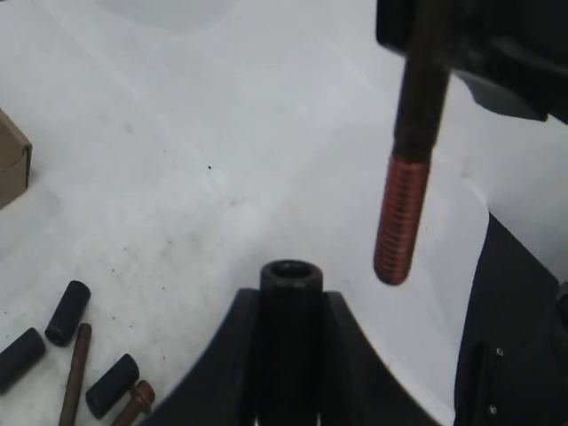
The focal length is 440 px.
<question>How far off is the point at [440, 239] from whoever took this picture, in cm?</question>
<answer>48.9 centimetres</answer>
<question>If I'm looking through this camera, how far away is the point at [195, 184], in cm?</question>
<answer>38.5 centimetres</answer>
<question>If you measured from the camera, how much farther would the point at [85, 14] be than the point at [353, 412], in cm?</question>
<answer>40.2 centimetres</answer>
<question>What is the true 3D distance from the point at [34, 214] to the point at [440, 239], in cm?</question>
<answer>39.4 centimetres</answer>
